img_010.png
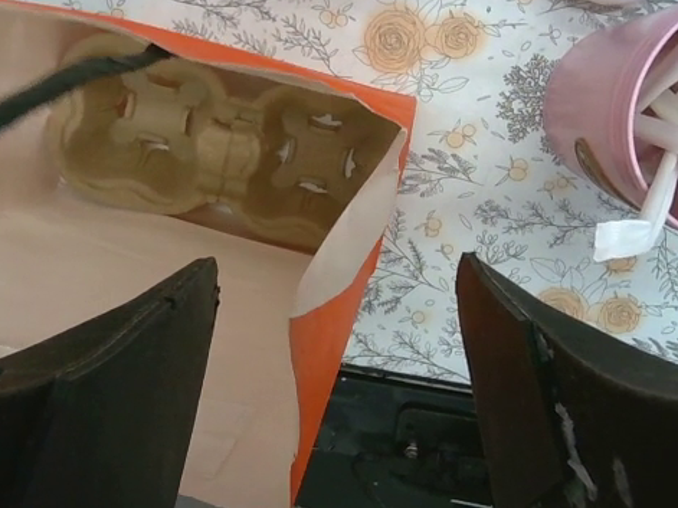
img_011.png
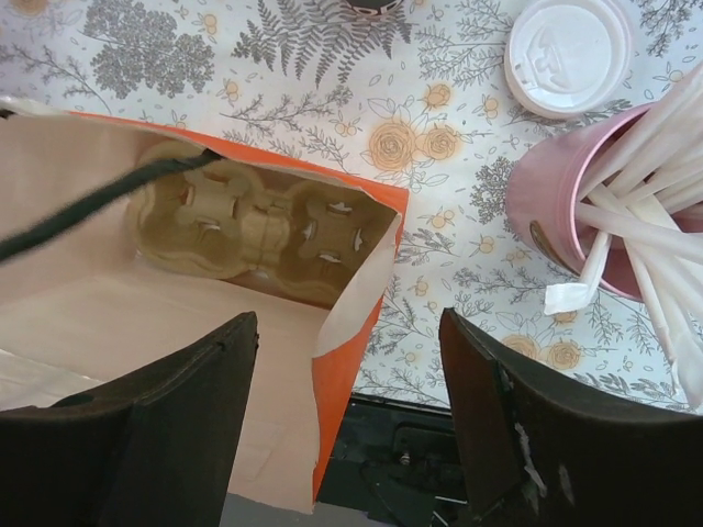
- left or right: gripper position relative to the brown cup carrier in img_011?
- right
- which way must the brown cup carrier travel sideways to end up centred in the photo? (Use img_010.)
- right
